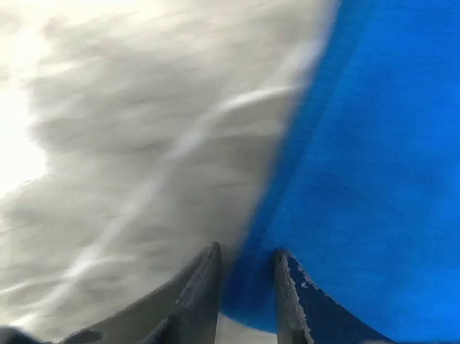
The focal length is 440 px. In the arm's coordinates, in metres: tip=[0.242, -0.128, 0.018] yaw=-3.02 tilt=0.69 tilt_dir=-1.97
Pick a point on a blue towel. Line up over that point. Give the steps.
Blue towel: pixel (447, 190)
Spot straight below the gripper: (240, 250)
Gap right in the image ~ 0.083 m
Gap up in the image ~ 0.016 m
Image right, in the arm's axes = (cos(yaw), sin(yaw)) = (cos(-3.02), sin(-3.02)) = (-0.993, -0.121)
Image up, in the arm's axes = (-sin(yaw), cos(yaw)) = (0.121, -0.993)
Move = gap right * image right + gap up * image up = 0.083 * (-0.993, -0.121) + 0.016 * (0.121, -0.993) = (-0.080, -0.026) m
Target = tip + move = (0.242, -0.128) + (-0.080, -0.026) = (0.162, -0.154) m
Length of the move = sqrt((-0.080)**2 + (-0.026)**2) = 0.084 m
Lined up before the move (within 0.02 m)? 0.084 >= 0.02, so no
